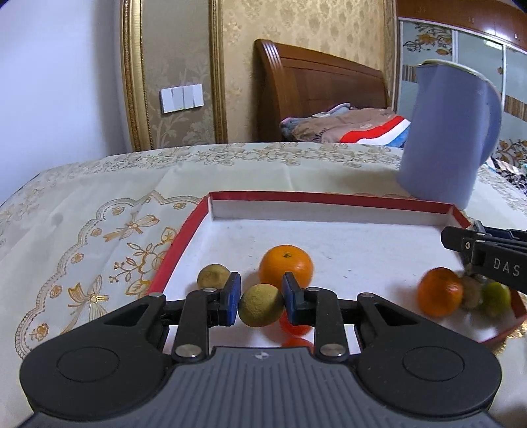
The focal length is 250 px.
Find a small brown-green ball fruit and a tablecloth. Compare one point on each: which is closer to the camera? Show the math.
Small brown-green ball fruit: pixel (260, 305), depth ≈ 12.5 cm
Tablecloth: pixel (99, 204), depth ≈ 32.4 cm
Compare the depths: 12.5 < 32.4
Answer: small brown-green ball fruit
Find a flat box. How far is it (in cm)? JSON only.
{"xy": [211, 211], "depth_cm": 27.3}
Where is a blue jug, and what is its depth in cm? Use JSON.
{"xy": [451, 132], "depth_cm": 26.5}
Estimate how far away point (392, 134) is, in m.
1.214
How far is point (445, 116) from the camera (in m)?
0.263
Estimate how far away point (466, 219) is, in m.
0.220
